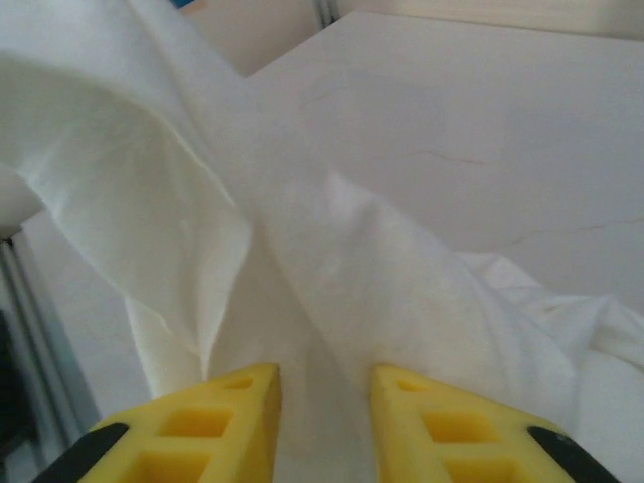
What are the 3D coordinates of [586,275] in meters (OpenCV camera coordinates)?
(0.203, 0.026, 0.298)

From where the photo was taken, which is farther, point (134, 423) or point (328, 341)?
point (328, 341)

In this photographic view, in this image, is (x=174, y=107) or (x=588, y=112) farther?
(x=588, y=112)

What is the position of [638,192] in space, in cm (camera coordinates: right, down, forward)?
(27.2, -4.2, 33.5)

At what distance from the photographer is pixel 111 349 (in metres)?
0.37

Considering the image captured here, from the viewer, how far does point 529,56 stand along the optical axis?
1.671ft

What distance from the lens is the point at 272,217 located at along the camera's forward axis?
84 millimetres

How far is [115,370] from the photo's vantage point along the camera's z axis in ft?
1.16

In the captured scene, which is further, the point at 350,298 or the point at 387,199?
the point at 387,199

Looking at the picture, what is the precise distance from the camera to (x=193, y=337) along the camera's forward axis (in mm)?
92

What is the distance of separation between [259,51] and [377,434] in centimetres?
79.7

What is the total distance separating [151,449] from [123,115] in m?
0.06

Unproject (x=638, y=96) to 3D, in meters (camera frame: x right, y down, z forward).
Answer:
(0.333, -0.152, 0.410)

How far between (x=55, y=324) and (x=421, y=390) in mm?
455

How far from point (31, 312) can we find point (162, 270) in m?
0.46

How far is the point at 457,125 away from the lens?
0.46 meters

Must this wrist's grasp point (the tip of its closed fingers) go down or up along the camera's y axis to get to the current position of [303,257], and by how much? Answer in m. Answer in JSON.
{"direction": "up", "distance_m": 0.030}

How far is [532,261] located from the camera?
1.045ft

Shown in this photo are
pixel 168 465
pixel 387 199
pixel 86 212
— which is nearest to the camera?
pixel 168 465

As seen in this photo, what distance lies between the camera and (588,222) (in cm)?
32.8

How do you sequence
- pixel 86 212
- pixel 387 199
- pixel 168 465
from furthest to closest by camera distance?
pixel 387 199
pixel 86 212
pixel 168 465

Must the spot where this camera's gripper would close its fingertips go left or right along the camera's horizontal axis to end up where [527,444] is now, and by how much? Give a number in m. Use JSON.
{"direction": "right", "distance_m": 0.030}

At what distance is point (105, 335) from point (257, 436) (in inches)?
14.93

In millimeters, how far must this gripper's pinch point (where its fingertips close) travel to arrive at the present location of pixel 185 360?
34

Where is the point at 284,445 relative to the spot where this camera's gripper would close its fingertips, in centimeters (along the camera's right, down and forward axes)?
(-1.0, 1.6, 0.1)

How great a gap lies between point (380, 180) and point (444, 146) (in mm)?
83

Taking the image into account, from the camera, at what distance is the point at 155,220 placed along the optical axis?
8.7 cm
